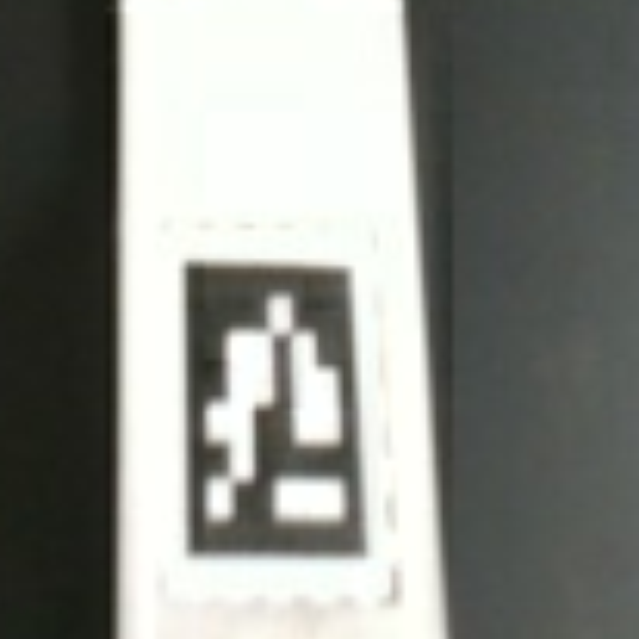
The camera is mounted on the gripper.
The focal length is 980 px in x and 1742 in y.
Which object lies further away from the lens, pixel <635, 288> or pixel <393, 52>?
Pixel <635, 288> is the more distant one.
Need to know if pixel <455, 418> is further from the camera than pixel <325, 195>.
Yes.
depth from camera for pixel <102, 313>
Use cm.
Roughly 14.6 cm.
In this photo, does pixel <220, 462> lie less than 9 cm from the point the shot was taken from?
No.
how far apart pixel <325, 195> and pixel <102, 313>
Use cm.
About 4.5 cm, straight-line.
Estimate how far pixel <89, 27> lies from pixel <455, 418> in the physical scene. Use cm.
Looks like 6.7 cm.
What is the distance between the camera and pixel <89, 27> (cm)?
The camera is 15.4 cm from pixel <89, 27>.
distance pixel <220, 462> and pixel <635, 288>
Use cm.
Close to 8.5 cm.
